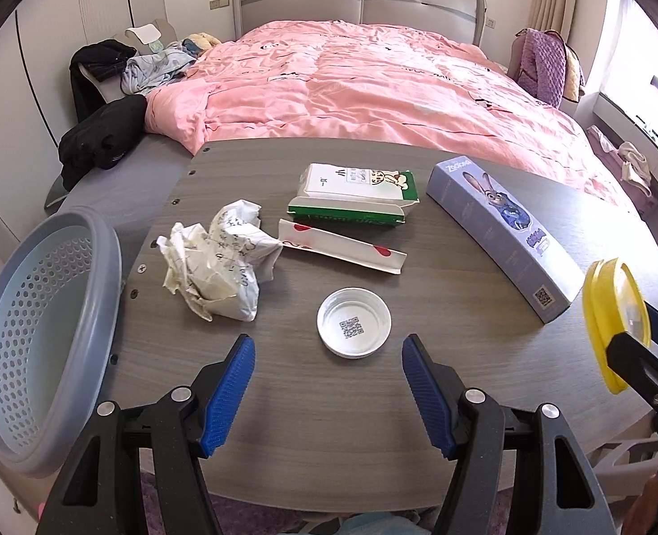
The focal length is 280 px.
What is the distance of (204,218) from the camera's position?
20.3 centimetres

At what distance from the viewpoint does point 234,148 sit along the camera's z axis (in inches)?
10.26

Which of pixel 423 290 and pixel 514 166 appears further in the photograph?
pixel 514 166

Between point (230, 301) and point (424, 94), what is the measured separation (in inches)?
26.35

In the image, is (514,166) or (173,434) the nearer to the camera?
(173,434)

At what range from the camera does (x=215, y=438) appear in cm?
6.4

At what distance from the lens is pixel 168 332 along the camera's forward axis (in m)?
0.150

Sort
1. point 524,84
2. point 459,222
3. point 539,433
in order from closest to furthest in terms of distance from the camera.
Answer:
point 539,433 < point 459,222 < point 524,84

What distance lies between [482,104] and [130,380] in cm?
90.3

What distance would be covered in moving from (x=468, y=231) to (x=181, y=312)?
0.217 metres

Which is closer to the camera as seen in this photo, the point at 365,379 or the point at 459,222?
the point at 365,379

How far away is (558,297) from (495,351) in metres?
0.060

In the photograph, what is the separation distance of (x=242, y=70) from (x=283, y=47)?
0.372 metres

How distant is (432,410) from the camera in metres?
0.074

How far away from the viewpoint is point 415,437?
0.120 m

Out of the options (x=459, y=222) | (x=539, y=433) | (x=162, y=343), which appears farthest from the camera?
(x=459, y=222)

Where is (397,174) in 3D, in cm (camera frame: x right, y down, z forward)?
(5.2, -7.0, 19.6)

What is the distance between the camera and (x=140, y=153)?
52.2 centimetres

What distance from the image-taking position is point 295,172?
0.235 metres

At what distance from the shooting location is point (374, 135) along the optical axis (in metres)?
0.429

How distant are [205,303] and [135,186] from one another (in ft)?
1.600

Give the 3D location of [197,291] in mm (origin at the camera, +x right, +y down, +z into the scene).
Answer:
(-73, 13, 141)

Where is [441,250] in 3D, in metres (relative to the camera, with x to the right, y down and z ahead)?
(0.082, -0.013, 0.189)
